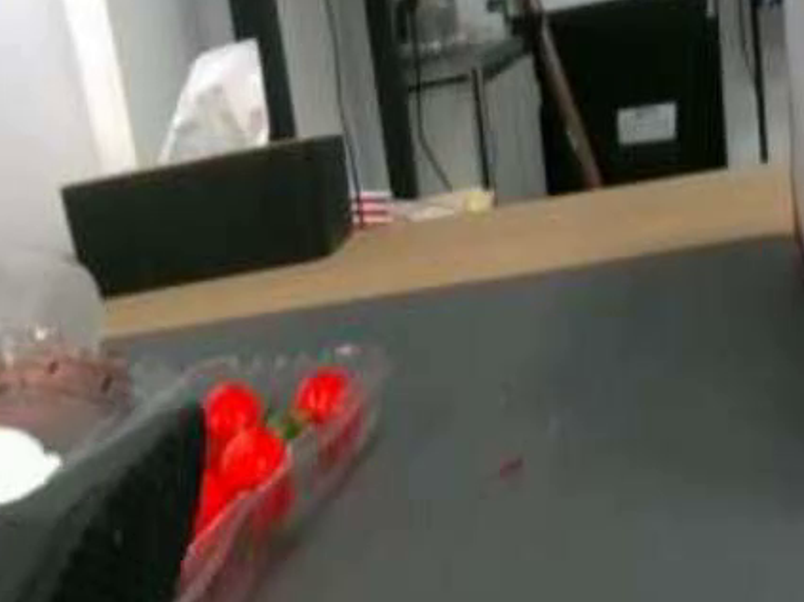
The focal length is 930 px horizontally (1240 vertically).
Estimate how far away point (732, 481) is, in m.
0.317
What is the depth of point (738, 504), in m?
0.304
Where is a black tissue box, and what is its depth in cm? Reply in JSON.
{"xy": [268, 206], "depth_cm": 78.4}
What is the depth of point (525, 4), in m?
2.657
